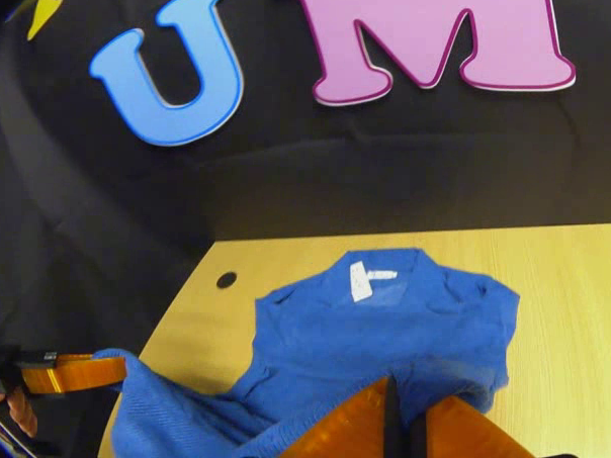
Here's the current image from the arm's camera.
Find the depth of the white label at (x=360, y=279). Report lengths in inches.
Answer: 22.5 in.
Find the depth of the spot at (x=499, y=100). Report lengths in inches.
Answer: 13.6 in.
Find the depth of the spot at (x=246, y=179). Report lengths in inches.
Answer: 24.8 in.
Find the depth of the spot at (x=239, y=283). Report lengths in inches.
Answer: 27.0 in.
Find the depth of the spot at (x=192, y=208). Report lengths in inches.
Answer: 29.8 in.
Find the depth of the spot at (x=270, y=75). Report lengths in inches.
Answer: 17.1 in.
